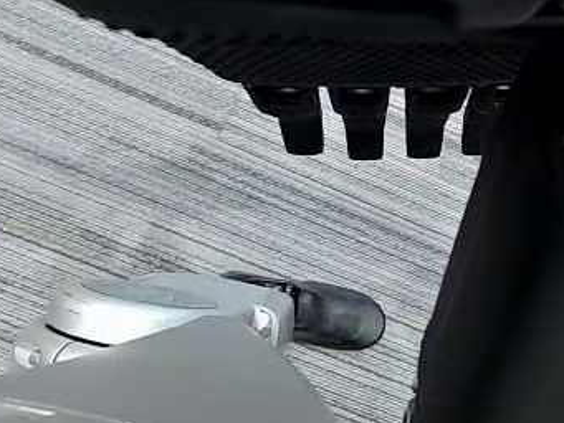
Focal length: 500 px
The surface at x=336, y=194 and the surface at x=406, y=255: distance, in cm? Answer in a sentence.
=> Taking depth into account, the surface at x=336, y=194 and the surface at x=406, y=255 are 10.9 centimetres apart.
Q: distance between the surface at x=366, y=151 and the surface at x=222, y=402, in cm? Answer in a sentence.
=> The direct distance between the surface at x=366, y=151 and the surface at x=222, y=402 works out to 9.2 centimetres.
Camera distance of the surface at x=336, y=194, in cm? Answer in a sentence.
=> The z-distance from the camera to the surface at x=336, y=194 is 58.7 centimetres.
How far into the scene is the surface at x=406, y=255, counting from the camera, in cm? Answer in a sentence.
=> The surface at x=406, y=255 lies at roughly 56.5 centimetres from the camera.
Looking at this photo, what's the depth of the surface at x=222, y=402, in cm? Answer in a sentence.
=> The picture puts the surface at x=222, y=402 at a depth of 12.6 centimetres.
